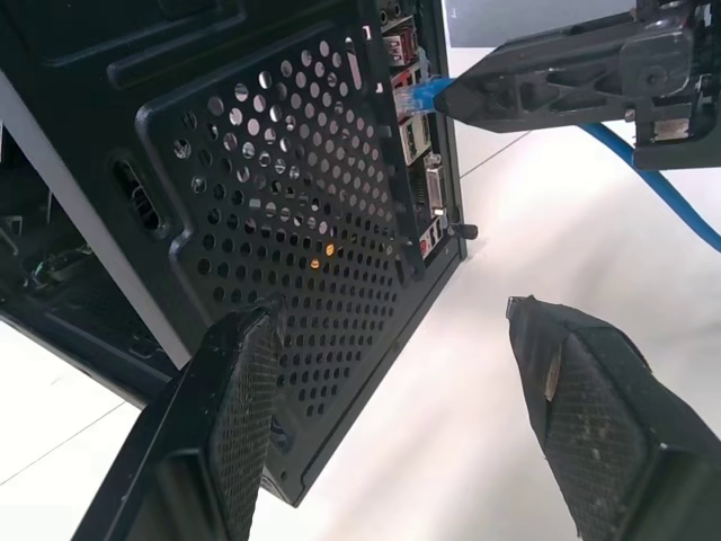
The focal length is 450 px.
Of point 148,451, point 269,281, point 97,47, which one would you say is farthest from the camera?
point 269,281

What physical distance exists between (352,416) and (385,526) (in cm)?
5.1

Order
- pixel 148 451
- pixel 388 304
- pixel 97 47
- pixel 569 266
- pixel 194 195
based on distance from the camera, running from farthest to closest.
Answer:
pixel 569 266
pixel 388 304
pixel 194 195
pixel 97 47
pixel 148 451

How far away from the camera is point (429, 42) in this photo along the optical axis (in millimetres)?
213

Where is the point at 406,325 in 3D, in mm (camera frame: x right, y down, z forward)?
(25, 29, 248)

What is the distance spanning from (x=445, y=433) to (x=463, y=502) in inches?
1.28

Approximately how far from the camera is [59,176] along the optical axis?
0.098 m

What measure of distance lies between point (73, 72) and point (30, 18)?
11mm

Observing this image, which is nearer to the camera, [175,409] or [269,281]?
[175,409]

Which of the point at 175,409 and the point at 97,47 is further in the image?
the point at 97,47

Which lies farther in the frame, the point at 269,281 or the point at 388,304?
the point at 388,304

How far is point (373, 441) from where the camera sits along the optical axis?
21.0 centimetres

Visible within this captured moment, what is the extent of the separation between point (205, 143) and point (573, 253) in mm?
239

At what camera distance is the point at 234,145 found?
0.428 feet

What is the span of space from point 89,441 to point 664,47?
0.304 meters

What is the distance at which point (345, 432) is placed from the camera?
212mm

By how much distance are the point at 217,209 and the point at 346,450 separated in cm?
13.4

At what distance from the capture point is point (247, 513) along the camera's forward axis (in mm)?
75

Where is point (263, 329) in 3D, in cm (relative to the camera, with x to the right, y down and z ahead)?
(-2.1, 1.3, 9.8)

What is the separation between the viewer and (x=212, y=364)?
7.4 centimetres

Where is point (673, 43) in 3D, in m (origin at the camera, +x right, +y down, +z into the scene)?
(0.069, -0.051, 0.097)

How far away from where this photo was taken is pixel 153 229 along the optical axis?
0.379ft

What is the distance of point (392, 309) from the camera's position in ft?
0.757
